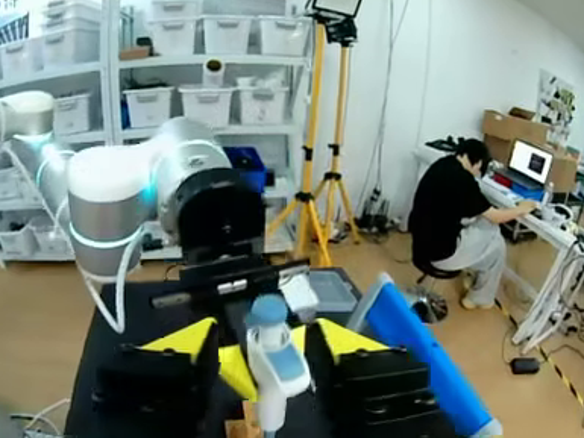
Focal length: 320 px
<question>how far behind the point at (323, 5), depth-wise, is the point at (440, 81)? (Unit: m) Tell me briefly.</question>
<answer>1.14 m behind.</answer>
<question>Depth reading at the point at (21, 206)? (Unit: m) Tell me briefly.</question>
<answer>I'd estimate 1.59 m.</answer>
<question>From this vantage point, how far off is the point at (43, 26)? (Unit: m) Tell me briefly.</question>
<answer>1.18 m, roughly.</answer>
<question>Give me the direct distance from the point at (440, 81) to the point at (43, 26). (Unit: m) Tell me briefly.</question>
<answer>I get 3.11 m.</answer>
<question>Need the farther of the point at (216, 21) and the point at (464, 93) from the camera. Tell me briefly.</question>
<answer>I'd go with the point at (464, 93).</answer>
<question>How far is the point at (376, 62) from where the picture was taken? (Unit: m) Tell me briefly.</question>
<answer>It's about 2.31 m away.</answer>
<question>Distance of the point at (323, 5) relative to the point at (216, 21)? (Unit: m) Tell me briefly.</question>
<answer>It's about 0.60 m.</answer>
